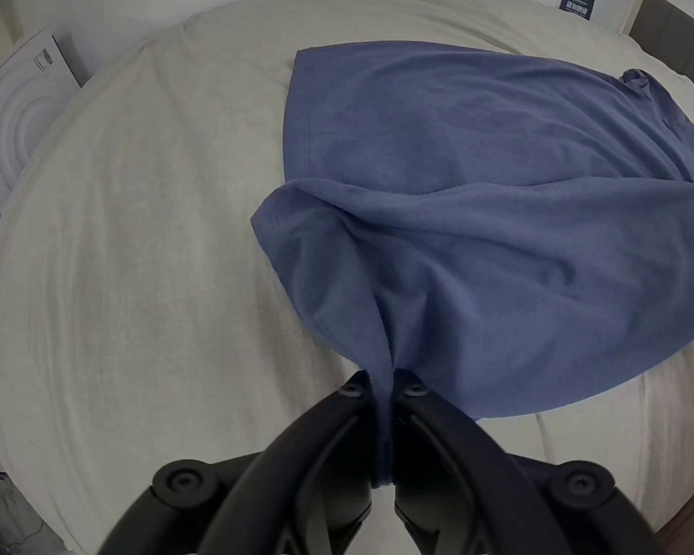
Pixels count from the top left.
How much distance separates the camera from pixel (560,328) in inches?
4.4
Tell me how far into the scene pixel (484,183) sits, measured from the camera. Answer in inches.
5.4
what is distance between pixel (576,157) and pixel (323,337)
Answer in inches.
8.5
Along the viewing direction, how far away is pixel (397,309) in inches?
4.9
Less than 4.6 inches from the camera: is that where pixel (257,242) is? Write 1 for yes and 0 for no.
0
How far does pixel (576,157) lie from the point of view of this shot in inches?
5.5
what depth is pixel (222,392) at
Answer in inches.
4.8
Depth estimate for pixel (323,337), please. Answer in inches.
4.9
